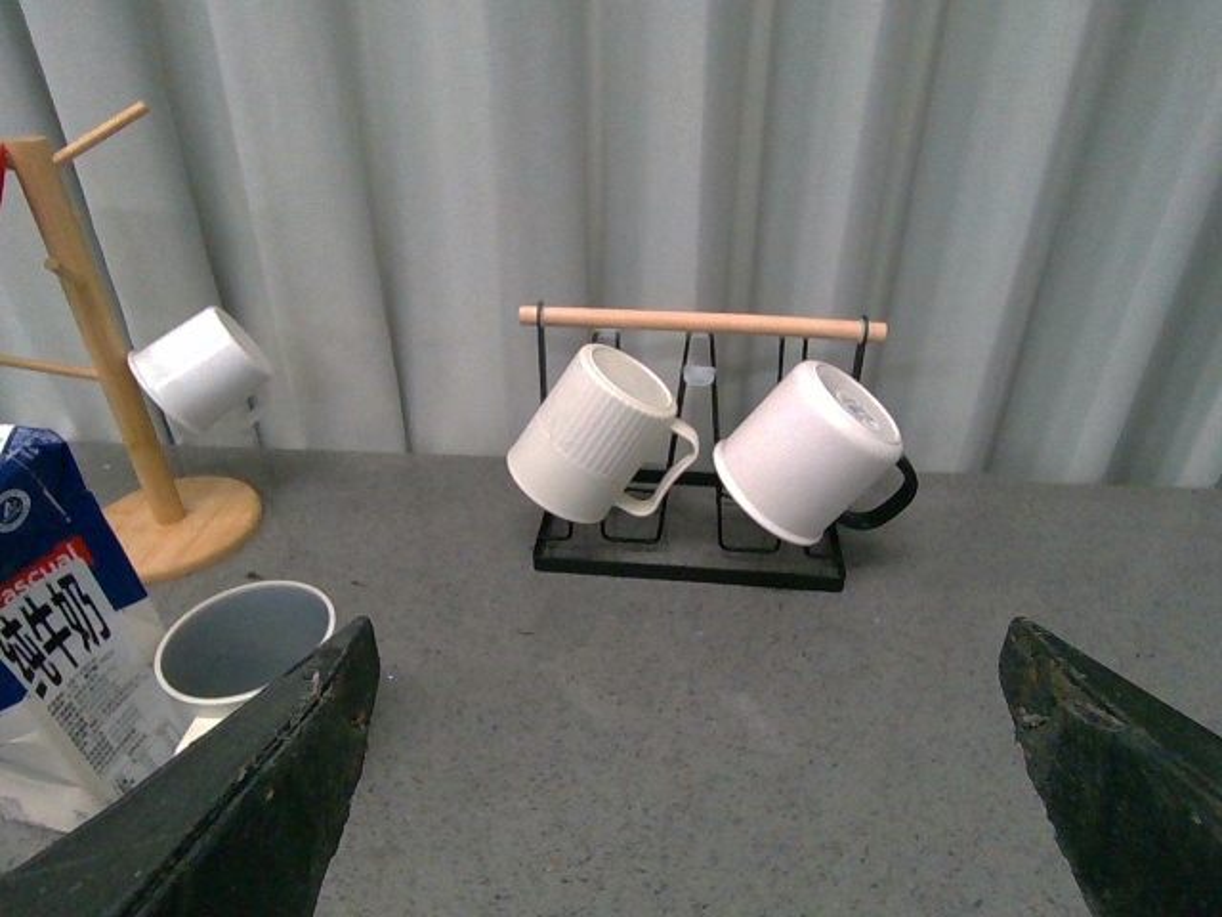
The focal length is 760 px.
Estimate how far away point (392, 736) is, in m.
0.429
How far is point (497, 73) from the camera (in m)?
0.528
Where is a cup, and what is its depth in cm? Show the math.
Pixel: (604, 419)
Endpoints: (555, 514), (658, 377)
Size in the image = √((658 - 555)² + (514 - 377)²) = 171 px
Actual size ≈ 11.4 cm
Distance = focal length × actual size / size in the image = 760 × 11.4 / 171 = 50.7 cm
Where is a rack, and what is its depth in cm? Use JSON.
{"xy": [669, 545], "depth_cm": 57.9}
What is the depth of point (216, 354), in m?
0.524
